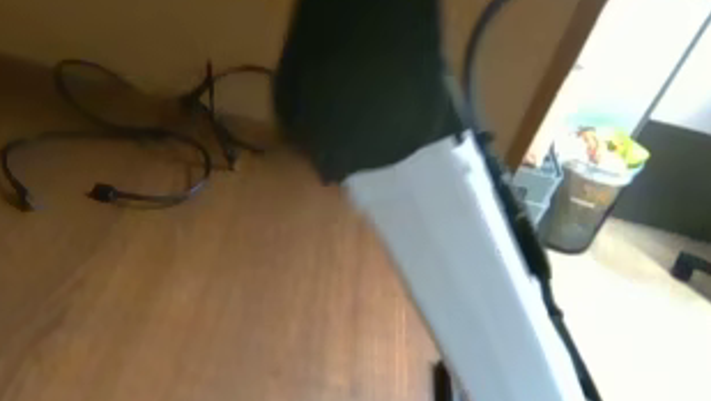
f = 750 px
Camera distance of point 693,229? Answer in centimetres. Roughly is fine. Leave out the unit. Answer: 294
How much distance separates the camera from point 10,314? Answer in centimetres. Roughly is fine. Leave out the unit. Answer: 58
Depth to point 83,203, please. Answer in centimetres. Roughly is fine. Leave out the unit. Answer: 73
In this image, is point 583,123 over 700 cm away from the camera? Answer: No.
